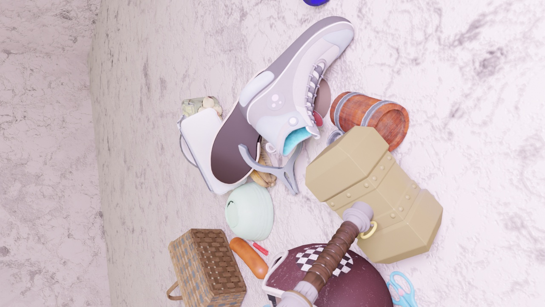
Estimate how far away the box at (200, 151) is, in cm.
96.8
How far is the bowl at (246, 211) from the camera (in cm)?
96.3
